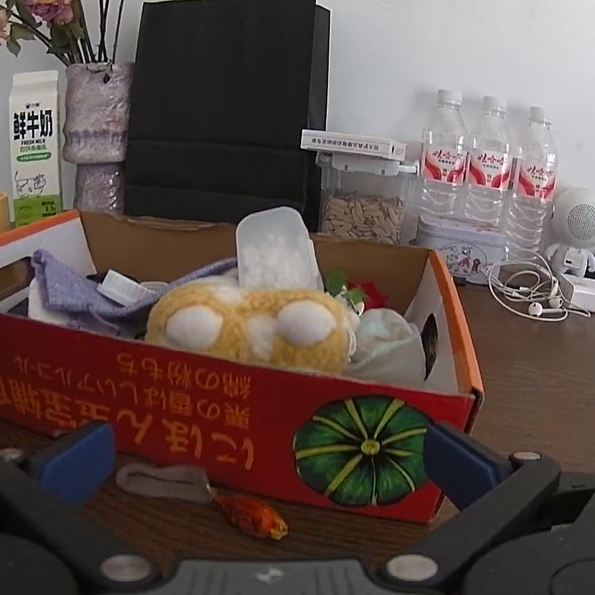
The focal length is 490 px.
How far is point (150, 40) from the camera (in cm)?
56.8
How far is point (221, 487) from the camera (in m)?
0.215
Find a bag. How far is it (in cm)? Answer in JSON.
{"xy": [232, 75], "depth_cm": 55.5}
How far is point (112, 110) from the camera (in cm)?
61.3
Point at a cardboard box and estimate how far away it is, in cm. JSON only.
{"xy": [228, 417], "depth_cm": 19.6}
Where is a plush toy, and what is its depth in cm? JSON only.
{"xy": [290, 329], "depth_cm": 21.6}
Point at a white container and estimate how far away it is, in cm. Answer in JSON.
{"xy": [468, 247], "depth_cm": 52.4}
